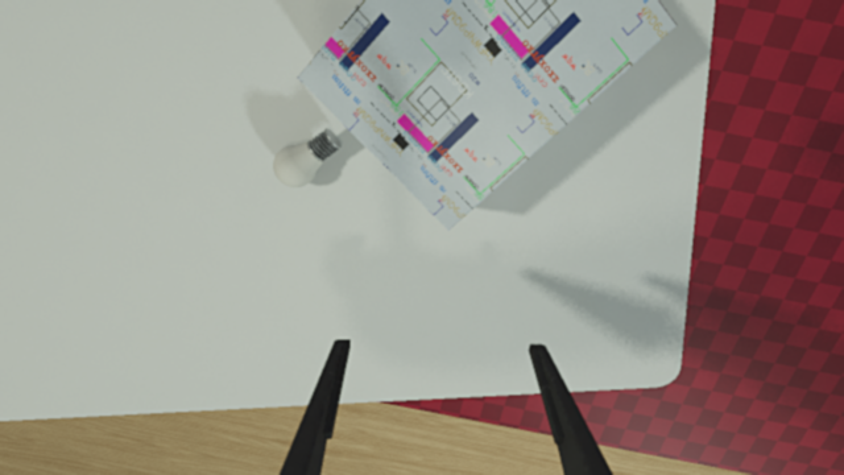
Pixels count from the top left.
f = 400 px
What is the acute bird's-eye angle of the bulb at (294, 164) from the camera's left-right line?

34 deg

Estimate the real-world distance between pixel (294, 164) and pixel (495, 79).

12 centimeters

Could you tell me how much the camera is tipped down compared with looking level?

71 deg

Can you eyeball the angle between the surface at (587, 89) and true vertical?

90 deg

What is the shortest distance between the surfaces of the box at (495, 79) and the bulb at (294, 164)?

2 centimeters

